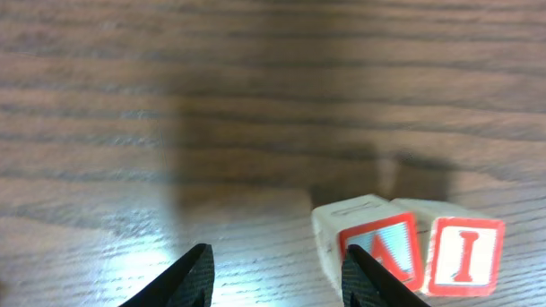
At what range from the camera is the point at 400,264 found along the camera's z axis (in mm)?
102

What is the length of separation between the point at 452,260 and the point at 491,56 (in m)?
0.10

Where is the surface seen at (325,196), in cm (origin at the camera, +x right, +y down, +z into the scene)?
(2.3, 1.9, 12.9)

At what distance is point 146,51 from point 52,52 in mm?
34

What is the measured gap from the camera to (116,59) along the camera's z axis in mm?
113

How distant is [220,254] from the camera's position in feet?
0.40

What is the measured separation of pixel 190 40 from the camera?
11.7 cm

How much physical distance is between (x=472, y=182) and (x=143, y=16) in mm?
165

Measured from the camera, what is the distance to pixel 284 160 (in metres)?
0.12

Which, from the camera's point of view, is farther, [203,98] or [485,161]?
[485,161]

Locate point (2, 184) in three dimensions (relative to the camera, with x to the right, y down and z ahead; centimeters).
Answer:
(-10.2, 1.2, 10.9)

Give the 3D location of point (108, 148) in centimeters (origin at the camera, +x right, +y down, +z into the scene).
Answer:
(-6.5, -0.2, 11.4)

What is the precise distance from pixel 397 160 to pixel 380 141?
0.041 ft

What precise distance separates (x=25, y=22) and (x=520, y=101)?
8.58 inches

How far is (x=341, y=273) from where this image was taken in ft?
0.33

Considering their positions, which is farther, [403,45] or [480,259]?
[403,45]

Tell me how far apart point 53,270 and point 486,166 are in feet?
0.65

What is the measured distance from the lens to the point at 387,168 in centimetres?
13.3

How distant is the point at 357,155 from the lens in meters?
0.13

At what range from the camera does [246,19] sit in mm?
119

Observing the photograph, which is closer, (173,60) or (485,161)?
(173,60)
